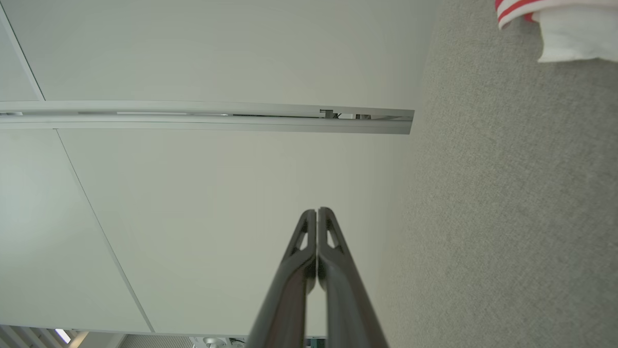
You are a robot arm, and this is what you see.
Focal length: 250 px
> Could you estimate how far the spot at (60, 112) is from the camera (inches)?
28.3
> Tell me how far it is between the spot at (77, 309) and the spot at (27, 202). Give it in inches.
21.2
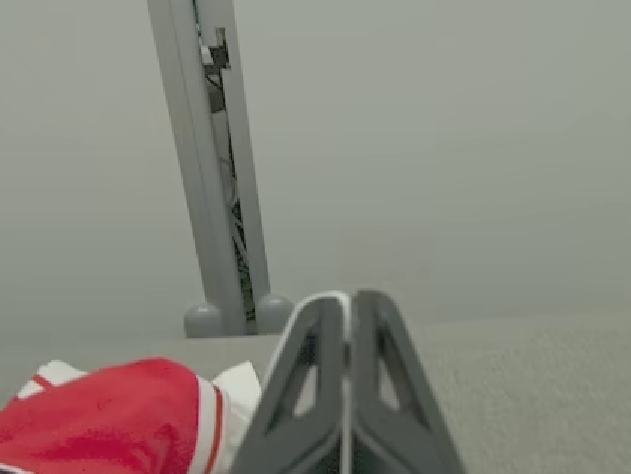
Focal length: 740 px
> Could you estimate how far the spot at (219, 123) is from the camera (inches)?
26.7
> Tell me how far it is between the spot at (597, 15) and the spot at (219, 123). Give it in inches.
13.3
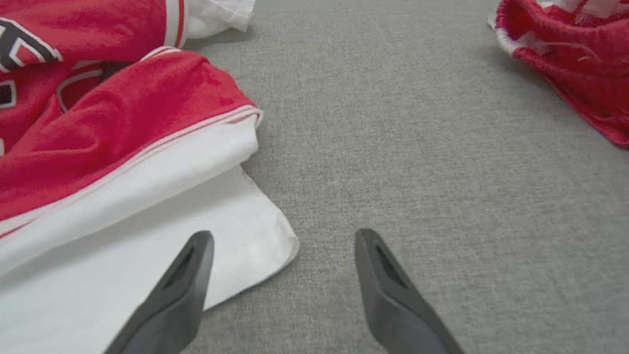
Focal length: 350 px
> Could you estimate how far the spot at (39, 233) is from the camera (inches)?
4.5
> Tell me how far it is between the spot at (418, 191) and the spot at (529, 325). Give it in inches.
2.4
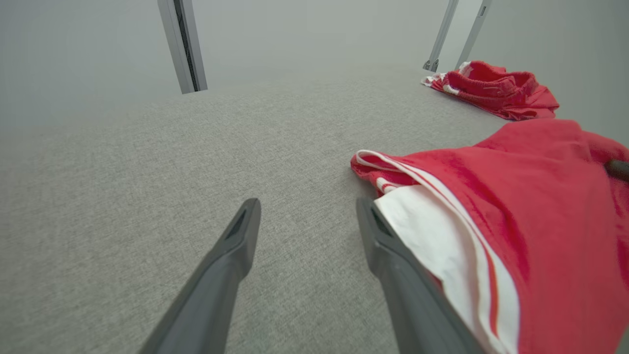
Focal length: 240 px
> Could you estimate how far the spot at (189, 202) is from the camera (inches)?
6.3
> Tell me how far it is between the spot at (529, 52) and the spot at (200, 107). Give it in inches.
37.4
